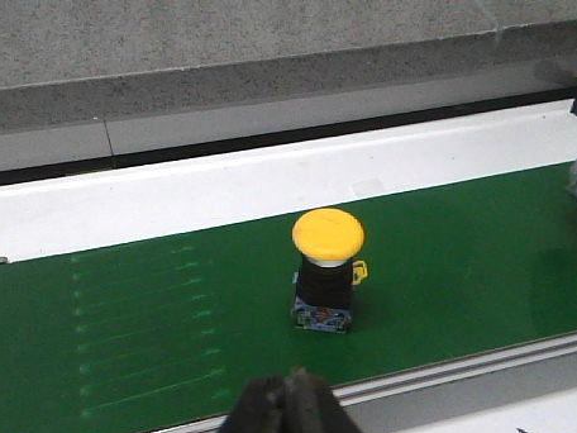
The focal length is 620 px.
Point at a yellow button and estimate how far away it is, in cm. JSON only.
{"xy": [328, 234], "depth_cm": 32.6}
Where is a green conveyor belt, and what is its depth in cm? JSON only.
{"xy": [10, 363], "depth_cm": 36.0}
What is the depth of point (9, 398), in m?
0.34
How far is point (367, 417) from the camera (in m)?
0.42
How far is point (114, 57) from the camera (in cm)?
53.7
